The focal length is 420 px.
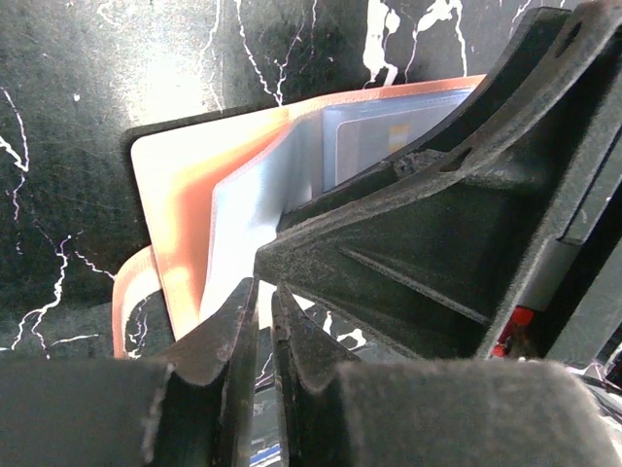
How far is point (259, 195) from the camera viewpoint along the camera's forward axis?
6.19 inches

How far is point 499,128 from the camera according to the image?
0.335 ft

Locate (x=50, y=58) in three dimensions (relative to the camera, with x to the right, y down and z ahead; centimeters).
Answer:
(-7.2, -4.8, 10.9)

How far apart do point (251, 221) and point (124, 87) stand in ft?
0.212

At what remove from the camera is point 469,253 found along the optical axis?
4.78 inches

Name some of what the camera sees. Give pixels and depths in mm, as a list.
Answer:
- pale credit card (380, 131): 171 mm

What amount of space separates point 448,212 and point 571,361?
0.169ft

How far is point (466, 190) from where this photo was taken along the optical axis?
0.375 ft

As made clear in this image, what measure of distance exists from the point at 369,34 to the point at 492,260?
10.0 cm

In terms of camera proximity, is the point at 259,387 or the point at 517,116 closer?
the point at 517,116

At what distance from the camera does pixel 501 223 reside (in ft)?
0.378

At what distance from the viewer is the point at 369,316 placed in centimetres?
14.2

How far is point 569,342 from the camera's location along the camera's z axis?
0.381ft

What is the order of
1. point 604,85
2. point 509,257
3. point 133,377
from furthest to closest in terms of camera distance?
point 509,257 → point 604,85 → point 133,377

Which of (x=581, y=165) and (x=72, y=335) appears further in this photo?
(x=72, y=335)

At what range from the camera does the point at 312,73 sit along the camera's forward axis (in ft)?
0.522

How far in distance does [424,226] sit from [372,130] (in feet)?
0.198

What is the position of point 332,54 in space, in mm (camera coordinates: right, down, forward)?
(8, -67, 160)
